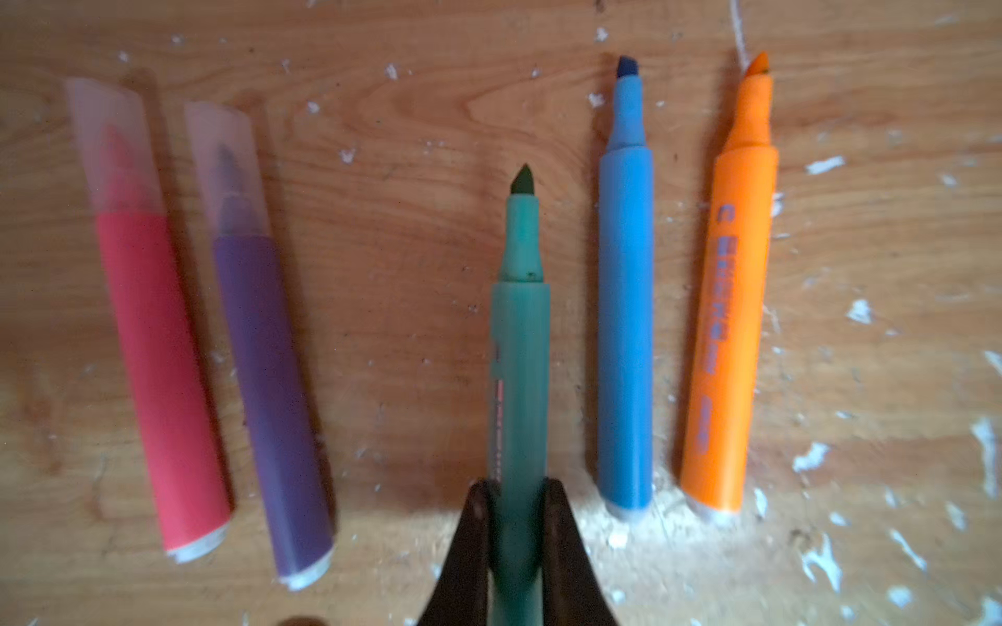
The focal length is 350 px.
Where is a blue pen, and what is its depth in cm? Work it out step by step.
Location: (627, 325)
Opposite edges: (598, 288), (654, 288)
Size in pixels = 654 - 598 = 56 px
Real size ≈ 1.5 cm
Depth = focal length · real size / size in pixels = 350 · 1.5 / 56 = 9.4 cm
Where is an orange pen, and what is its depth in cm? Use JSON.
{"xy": [727, 335], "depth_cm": 9.8}
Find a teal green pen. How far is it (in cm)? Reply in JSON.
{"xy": [521, 352], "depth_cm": 8.1}
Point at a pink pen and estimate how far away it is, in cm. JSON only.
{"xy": [157, 368], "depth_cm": 10.4}
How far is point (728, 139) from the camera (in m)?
0.10
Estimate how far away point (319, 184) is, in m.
0.11
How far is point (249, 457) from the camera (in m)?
0.12
